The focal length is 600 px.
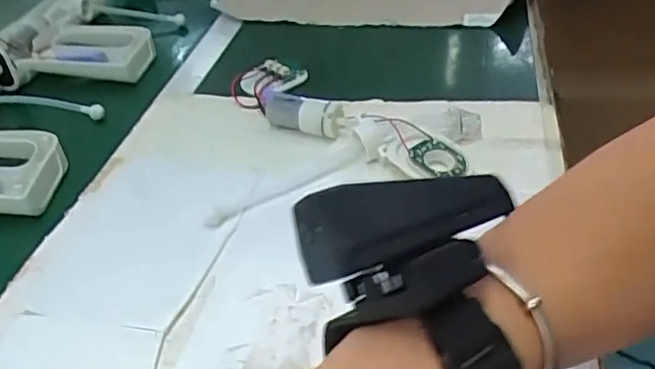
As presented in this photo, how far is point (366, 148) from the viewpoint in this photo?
1.401 ft

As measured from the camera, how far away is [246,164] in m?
0.460

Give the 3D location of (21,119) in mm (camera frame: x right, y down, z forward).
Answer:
(-290, -61, 564)

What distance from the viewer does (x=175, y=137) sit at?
485mm

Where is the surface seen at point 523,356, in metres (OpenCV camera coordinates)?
(0.064, 0.056, 0.194)

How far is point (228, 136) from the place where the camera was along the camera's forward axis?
19.11 inches

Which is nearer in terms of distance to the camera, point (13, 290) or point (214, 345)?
point (214, 345)

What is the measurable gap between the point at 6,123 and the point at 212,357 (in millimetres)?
379

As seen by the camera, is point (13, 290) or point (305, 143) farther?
point (305, 143)

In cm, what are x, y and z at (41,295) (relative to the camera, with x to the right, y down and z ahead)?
(-16.8, 6.6, 35.1)

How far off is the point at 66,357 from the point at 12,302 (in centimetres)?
6.0

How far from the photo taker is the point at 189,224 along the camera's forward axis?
1.286 ft

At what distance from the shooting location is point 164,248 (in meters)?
0.381

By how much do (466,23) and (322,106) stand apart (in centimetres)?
23.6

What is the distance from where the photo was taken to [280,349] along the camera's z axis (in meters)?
0.317

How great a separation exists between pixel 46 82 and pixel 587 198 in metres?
0.552

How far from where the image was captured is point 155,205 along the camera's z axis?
41.8 centimetres

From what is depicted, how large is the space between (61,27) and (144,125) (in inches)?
9.82

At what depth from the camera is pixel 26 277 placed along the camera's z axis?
367mm

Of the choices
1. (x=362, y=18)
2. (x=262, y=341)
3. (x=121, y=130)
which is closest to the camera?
(x=262, y=341)

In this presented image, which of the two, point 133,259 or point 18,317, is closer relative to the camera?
point 18,317

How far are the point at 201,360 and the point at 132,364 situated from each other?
0.037 meters

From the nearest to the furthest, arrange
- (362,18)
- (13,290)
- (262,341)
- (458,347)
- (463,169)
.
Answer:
(458,347)
(262,341)
(13,290)
(463,169)
(362,18)
